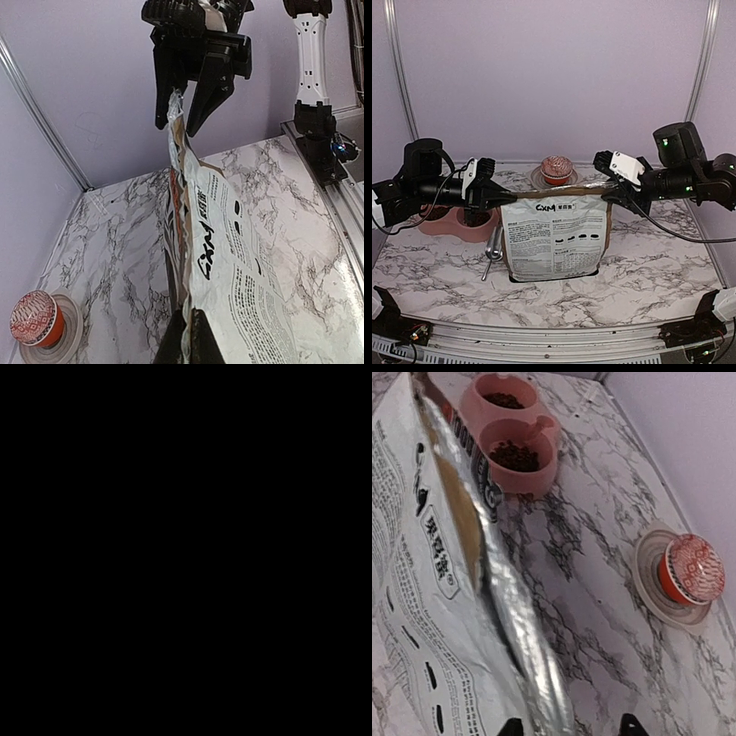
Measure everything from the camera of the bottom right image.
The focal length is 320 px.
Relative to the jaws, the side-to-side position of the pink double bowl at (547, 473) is 29 mm to the left.
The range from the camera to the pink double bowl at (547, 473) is 477 mm.
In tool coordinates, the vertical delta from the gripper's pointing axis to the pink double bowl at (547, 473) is 19 mm up.
